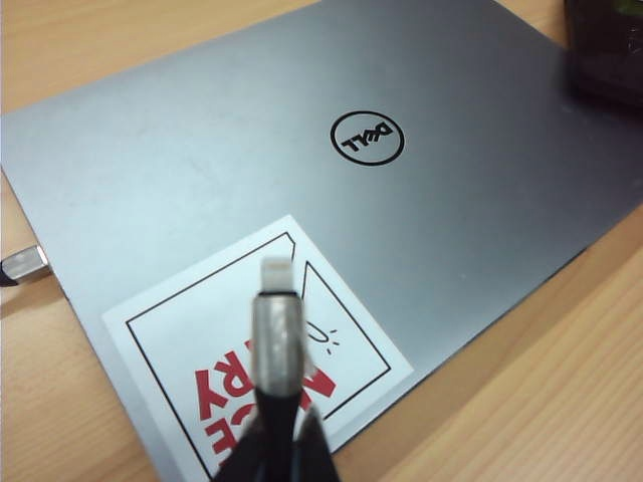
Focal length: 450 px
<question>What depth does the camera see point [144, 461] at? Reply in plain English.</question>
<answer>The camera sees point [144, 461] at a depth of 17.6 centimeters.</answer>
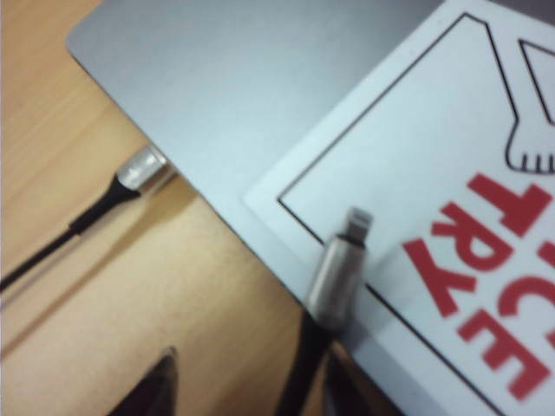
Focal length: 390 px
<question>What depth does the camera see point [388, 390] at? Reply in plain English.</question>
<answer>The camera sees point [388, 390] at a depth of 8.2 centimeters.</answer>
